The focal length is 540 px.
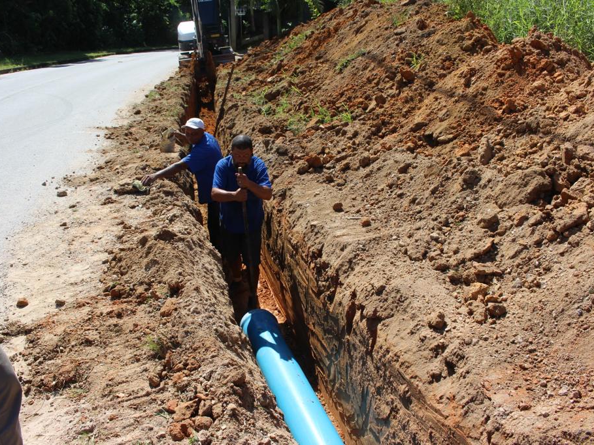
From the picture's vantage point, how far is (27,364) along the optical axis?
371 centimetres

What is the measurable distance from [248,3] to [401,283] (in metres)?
24.5

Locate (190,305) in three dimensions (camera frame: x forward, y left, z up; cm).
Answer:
(423, 84, -66)

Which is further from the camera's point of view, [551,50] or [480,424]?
[551,50]

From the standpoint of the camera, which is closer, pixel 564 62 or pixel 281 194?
pixel 564 62

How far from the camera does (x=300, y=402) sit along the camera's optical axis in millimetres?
4463

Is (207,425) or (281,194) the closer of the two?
(207,425)

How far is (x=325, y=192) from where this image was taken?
251 inches

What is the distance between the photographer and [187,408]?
3.38 metres

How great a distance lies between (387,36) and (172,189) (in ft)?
14.7

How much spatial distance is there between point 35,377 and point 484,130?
15.1ft

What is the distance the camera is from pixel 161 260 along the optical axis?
4.77 m

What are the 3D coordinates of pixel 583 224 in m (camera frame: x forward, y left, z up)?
(3.97, -2.09, -0.01)

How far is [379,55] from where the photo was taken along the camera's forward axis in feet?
27.6

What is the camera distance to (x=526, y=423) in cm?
308

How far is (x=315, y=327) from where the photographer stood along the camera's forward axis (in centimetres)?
559

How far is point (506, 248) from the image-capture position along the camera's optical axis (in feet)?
14.0

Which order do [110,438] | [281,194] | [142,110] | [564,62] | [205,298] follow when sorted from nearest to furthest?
[110,438] → [205,298] → [564,62] → [281,194] → [142,110]

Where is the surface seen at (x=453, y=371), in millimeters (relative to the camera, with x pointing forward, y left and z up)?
(3648, -1054, -1005)

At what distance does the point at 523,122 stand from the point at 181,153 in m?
4.87

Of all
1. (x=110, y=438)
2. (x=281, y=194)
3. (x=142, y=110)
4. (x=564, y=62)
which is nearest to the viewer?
(x=110, y=438)

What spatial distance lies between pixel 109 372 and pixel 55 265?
5.98 ft

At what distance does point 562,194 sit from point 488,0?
14.9 feet
